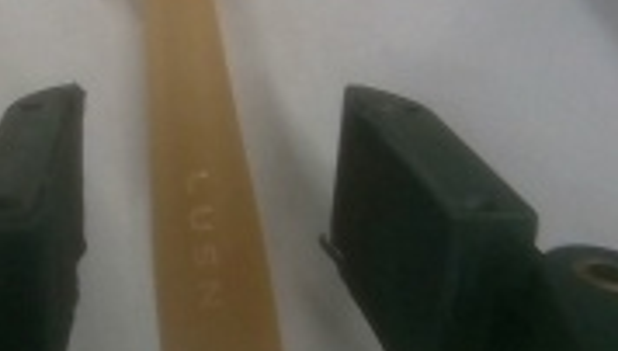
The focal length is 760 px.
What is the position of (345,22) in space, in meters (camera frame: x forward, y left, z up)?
(0.131, -0.006, 0.026)

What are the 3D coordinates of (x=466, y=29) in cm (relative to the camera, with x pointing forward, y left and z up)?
(13.3, -2.6, 2.5)

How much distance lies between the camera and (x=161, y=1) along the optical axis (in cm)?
11.9

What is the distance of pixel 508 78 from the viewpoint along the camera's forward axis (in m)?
0.134

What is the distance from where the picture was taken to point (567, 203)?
0.135 m

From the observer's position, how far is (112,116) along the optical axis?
0.126 meters

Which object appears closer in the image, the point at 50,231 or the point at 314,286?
the point at 50,231

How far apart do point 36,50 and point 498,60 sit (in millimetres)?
78

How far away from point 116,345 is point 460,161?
7.0cm

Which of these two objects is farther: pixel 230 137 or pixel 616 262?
pixel 230 137

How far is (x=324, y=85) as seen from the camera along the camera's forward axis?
0.130m

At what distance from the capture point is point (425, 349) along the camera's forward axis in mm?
81

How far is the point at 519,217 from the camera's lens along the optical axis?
75 mm

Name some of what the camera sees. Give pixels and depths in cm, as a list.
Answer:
- little orange baby spoon [185,147]: 11.6 cm

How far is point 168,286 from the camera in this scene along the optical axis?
0.384 ft

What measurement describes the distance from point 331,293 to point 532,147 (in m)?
0.041

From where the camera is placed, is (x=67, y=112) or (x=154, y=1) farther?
(x=154, y=1)
